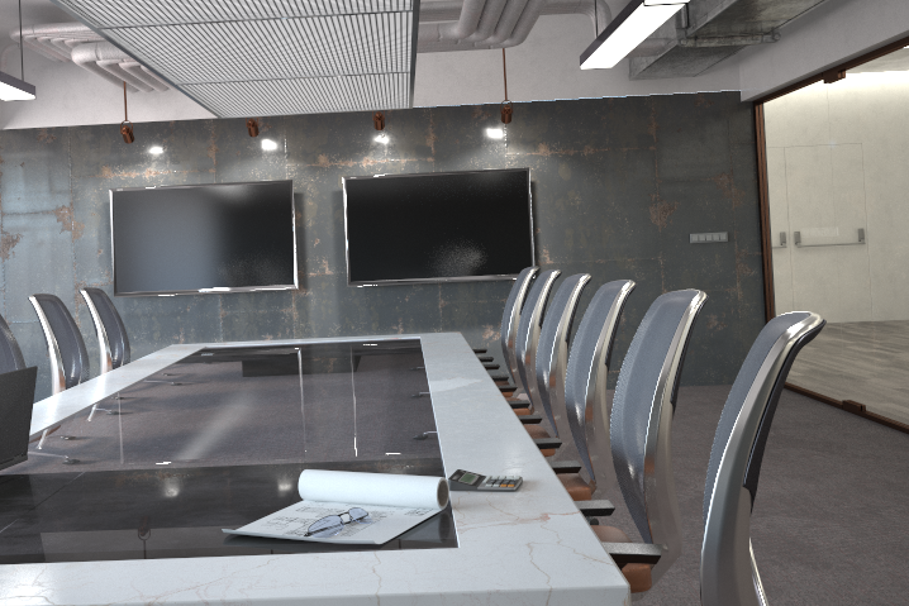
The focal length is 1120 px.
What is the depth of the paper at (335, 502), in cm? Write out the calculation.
Opposite edges: (224, 529), (448, 486)
True size ≈ 48.6 cm
Apparent size = √((448 − 224)² + (529 − 486)²) = 228 px
Distance = focal length × true size ÷ apparent size = 1120 × 48.6 ÷ 228 = 238.7 cm
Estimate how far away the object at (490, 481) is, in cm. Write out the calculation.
Opposite edges: (449, 478), (521, 484)
True size ≈ 17.2 cm
Apparent size = √((521 − 449)² + (484 − 478)²) = 72 px
Distance = focal length × true size ÷ apparent size = 1120 × 17.2 ÷ 72 = 267.6 cm
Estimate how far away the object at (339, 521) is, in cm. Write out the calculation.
Opposite edges: (305, 536), (365, 509)
True size ≈ 13.5 cm
Apparent size = √((365 − 305)² + (536 − 509)²) = 66 px
Distance = focal length × true size ÷ apparent size = 1120 × 13.5 ÷ 66 = 229.1 cm
